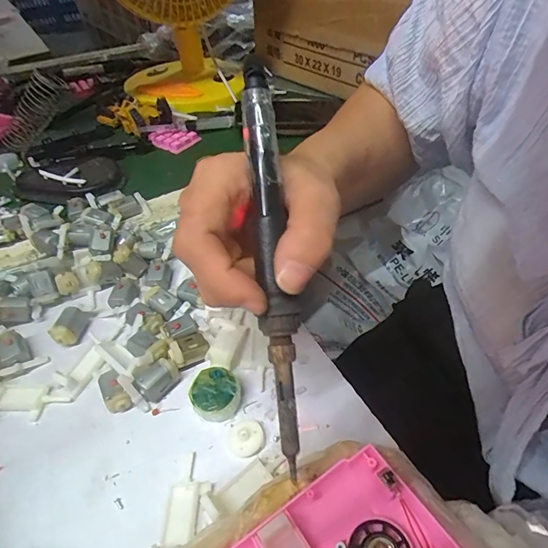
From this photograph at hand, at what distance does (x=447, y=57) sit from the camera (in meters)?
0.254

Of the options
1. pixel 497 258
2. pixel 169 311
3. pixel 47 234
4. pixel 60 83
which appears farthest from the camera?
pixel 60 83

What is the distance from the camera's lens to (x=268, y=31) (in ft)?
2.217

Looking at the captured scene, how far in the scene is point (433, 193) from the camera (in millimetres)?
744

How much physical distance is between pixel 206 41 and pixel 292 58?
0.165 metres

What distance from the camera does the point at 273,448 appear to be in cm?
25.7

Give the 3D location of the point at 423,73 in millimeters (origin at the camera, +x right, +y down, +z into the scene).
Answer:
(107, -145, 293)

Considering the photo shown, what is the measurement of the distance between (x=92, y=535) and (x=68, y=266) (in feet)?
0.740

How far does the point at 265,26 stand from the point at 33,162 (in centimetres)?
42.5

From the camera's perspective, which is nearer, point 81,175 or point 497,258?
point 497,258

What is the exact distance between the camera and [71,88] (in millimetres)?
698

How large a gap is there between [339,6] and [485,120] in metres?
0.383

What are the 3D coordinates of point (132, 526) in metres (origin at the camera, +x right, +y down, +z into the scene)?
(-0.080, 0.143, 0.230)

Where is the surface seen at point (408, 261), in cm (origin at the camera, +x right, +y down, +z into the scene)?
(26.5, -2.4, 80.0)

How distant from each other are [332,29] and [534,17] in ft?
1.360

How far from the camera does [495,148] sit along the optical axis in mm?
217

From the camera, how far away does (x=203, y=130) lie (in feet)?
1.816

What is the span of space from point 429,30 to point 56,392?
36.1 cm

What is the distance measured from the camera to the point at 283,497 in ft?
0.657

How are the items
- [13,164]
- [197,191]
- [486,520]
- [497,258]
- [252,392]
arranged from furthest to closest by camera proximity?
1. [13,164]
2. [252,392]
3. [497,258]
4. [486,520]
5. [197,191]

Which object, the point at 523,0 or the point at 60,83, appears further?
the point at 60,83

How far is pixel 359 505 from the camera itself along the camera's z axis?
0.202 metres

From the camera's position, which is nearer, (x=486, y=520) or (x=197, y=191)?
(x=197, y=191)
